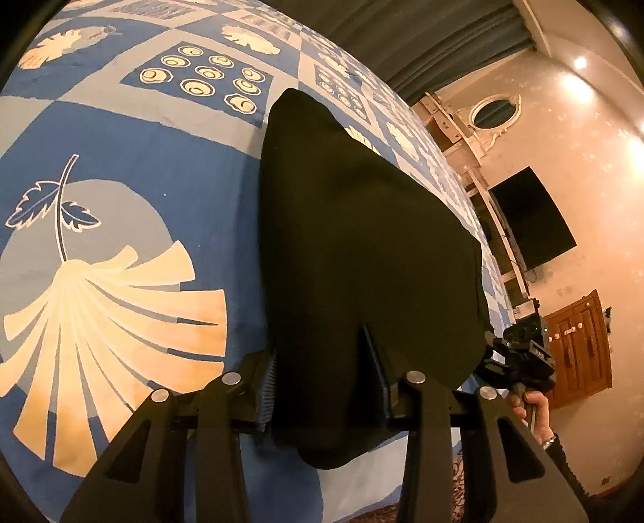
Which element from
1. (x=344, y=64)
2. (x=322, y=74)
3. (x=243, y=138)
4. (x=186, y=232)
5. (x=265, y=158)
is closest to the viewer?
(x=186, y=232)

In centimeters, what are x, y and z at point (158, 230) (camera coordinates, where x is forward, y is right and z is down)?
(10.0, -7.9, -1.9)

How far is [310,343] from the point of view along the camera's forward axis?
3.85 inches

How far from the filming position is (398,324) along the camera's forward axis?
136 mm

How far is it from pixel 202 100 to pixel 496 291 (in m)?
0.848

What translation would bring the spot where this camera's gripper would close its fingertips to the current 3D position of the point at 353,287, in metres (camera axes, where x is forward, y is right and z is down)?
(-0.008, 0.016, -0.026)

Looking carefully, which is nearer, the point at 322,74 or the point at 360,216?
the point at 360,216

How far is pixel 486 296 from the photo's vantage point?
502 mm

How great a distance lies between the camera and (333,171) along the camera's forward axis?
0.508ft

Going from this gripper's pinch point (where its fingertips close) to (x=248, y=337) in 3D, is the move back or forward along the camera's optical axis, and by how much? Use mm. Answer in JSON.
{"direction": "back", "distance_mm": 20}

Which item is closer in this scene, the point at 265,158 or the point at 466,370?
the point at 265,158

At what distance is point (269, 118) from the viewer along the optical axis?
0.545 ft

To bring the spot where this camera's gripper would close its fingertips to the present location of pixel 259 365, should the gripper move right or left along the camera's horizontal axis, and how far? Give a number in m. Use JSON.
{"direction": "left", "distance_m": 0.024}

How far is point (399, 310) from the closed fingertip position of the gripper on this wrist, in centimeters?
4.8

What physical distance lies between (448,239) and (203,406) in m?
0.241

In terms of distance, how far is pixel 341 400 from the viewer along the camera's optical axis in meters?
0.091

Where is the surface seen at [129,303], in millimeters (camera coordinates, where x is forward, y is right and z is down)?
(79, -80, 14)

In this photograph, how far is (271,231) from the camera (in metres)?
0.123

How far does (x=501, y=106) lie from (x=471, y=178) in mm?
1388

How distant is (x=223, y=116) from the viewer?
0.531 feet

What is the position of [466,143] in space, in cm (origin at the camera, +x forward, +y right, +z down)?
(186.5, 139.0, -122.3)

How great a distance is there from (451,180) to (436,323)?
2.943ft

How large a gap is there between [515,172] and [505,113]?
40.41 inches

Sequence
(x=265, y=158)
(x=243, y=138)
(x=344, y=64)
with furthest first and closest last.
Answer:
(x=344, y=64) → (x=243, y=138) → (x=265, y=158)

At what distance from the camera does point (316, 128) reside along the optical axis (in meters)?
0.167

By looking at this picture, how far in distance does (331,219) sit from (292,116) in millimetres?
99
